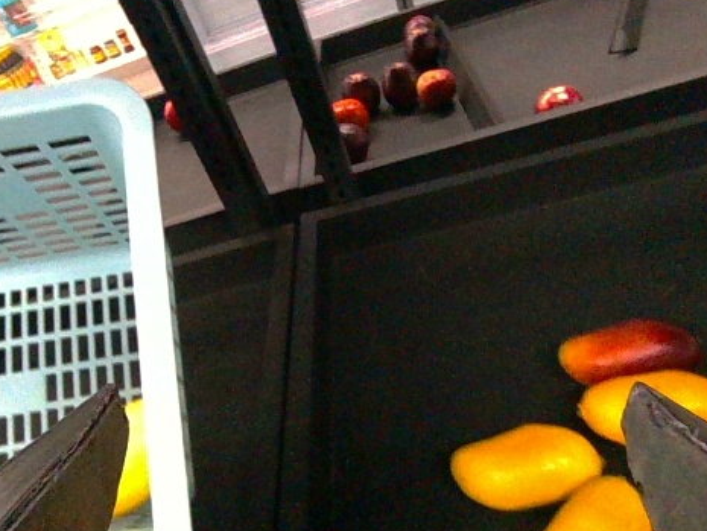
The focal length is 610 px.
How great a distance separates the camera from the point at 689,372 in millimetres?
546

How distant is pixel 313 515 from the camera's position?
1.715ft

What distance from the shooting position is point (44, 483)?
7.2 centimetres

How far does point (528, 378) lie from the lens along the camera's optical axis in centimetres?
61.2

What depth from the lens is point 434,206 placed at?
0.814 metres

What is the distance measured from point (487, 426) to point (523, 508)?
0.286 ft

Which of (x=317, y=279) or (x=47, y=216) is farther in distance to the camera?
(x=317, y=279)

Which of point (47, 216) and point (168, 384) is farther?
point (47, 216)

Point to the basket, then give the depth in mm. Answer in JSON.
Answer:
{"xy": [151, 350], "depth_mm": 300}

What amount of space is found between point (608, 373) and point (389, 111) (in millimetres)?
736

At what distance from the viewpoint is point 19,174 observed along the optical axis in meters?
0.380

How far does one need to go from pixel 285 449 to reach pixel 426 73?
2.588 feet

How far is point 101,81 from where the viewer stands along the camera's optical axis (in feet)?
1.100

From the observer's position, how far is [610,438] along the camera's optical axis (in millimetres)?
537

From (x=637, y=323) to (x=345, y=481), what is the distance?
12.30 inches

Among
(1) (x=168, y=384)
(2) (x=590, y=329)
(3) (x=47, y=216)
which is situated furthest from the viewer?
(2) (x=590, y=329)

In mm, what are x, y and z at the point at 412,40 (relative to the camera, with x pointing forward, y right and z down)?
(1234, 118, -456)

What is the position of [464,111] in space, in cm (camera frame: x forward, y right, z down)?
(107.1, 19.2, -26.8)

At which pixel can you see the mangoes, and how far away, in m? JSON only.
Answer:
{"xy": [531, 464], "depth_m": 0.504}
